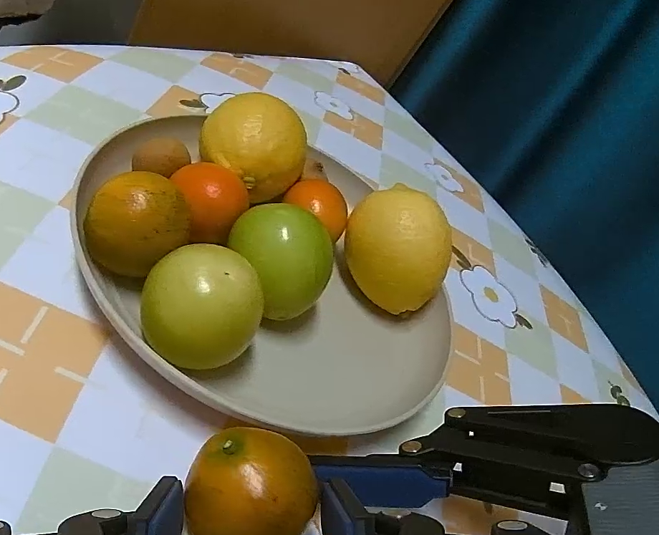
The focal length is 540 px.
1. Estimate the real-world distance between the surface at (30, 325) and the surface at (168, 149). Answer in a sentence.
It comes to 4.4 inches.
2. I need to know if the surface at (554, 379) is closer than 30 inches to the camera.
Yes.
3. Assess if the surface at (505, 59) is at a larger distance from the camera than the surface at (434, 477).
Yes.
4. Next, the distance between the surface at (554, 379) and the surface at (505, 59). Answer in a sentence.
I get 16.2 inches.
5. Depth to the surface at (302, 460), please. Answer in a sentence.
It's about 6.1 inches away.
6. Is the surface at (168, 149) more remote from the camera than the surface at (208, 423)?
Yes.
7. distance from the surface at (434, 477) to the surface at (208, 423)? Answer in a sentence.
I'd say 3.4 inches.
